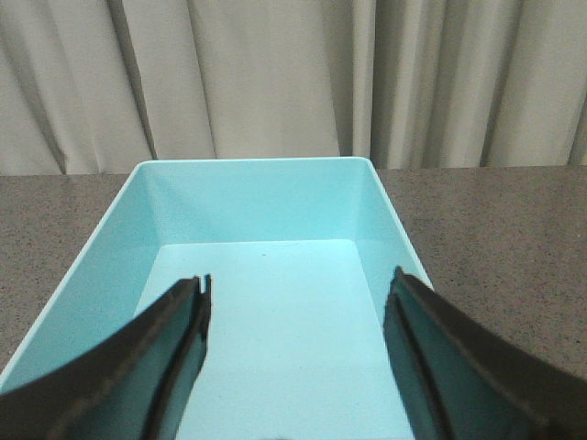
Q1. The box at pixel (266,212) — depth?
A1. roughly 50.0 centimeters

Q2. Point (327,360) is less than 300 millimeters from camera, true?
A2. nope

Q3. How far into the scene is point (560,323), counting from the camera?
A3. roughly 41.0 centimeters

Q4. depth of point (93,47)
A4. roughly 58.4 centimeters

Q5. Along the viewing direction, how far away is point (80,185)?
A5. roughly 65.5 centimeters

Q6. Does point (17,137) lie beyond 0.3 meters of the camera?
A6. yep

